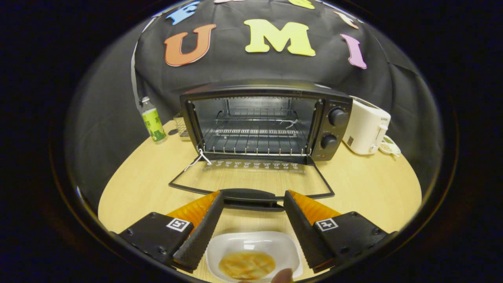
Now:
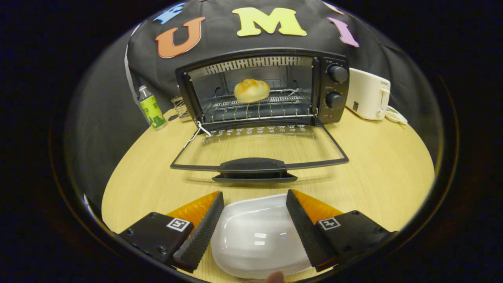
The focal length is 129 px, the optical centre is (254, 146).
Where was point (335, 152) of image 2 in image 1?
[322, 188]
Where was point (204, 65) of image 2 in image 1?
[209, 97]
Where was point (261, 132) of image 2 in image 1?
[257, 167]
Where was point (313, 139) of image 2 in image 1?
[304, 176]
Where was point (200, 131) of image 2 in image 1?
[201, 158]
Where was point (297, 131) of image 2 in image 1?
[290, 169]
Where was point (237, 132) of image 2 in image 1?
[235, 165]
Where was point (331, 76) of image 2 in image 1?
[331, 121]
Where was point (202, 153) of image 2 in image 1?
[201, 178]
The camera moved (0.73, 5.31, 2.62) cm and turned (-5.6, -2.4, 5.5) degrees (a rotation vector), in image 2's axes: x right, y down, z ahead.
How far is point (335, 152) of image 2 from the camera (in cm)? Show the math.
Same point in image 1: (322, 188)
Lens distortion: too large to triangulate
Depth ≈ 19.6 cm
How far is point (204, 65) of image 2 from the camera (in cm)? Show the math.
Same point in image 1: (209, 97)
Lens distortion: too large to triangulate
Depth ≈ 16.8 cm
